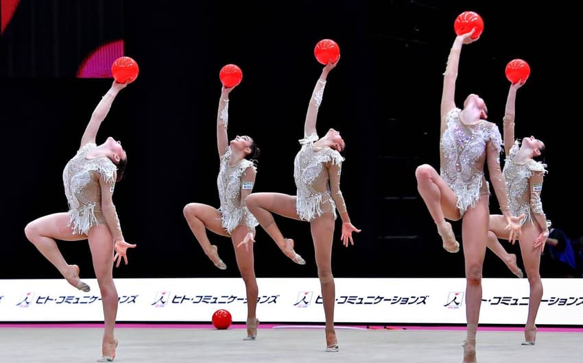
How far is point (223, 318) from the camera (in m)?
16.61
